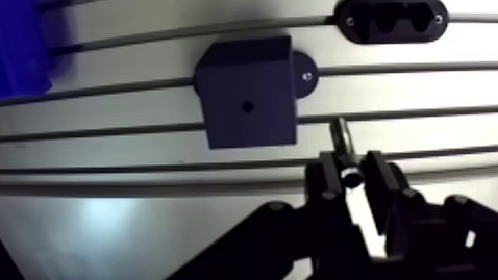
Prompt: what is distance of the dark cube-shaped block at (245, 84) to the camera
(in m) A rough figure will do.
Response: 0.31

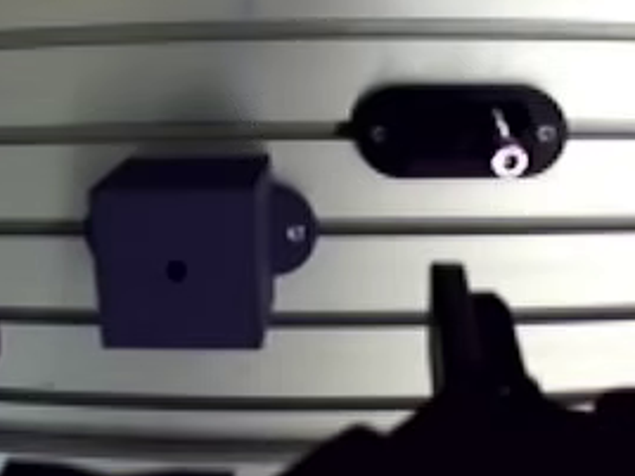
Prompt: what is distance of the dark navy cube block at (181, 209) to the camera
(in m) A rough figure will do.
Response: 0.39

